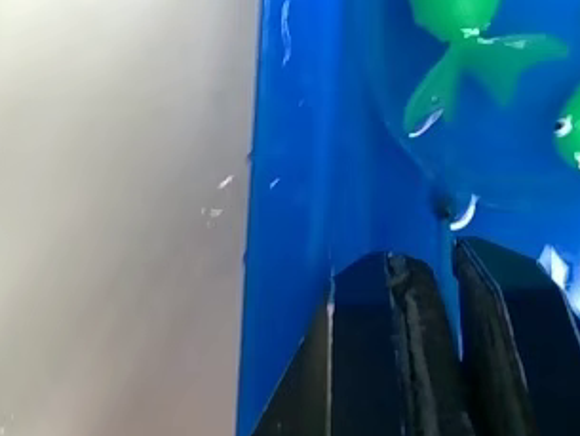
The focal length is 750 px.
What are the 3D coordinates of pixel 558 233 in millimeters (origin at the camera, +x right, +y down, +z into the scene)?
(56, 3, 149)

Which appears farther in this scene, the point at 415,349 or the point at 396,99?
the point at 396,99

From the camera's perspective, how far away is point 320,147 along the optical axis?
9.1 cm

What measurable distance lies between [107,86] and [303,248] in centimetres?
12.2

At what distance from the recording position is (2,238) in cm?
19.8

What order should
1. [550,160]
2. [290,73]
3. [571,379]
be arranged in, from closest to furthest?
1. [571,379]
2. [290,73]
3. [550,160]

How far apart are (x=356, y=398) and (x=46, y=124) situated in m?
0.156

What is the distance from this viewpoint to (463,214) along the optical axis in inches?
5.90

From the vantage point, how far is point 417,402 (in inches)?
2.53

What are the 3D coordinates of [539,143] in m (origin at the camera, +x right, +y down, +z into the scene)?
(0.052, -0.015, 0.150)

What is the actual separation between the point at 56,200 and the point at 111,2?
0.052 metres

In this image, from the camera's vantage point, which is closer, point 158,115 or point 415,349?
point 415,349

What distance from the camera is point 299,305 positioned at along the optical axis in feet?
0.287

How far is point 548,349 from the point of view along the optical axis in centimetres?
6.4

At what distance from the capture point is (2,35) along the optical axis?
199 mm

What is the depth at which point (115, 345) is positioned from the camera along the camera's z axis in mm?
193

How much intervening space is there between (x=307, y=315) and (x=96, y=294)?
11.9cm

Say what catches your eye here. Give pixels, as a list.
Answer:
- see-through net (459,208)
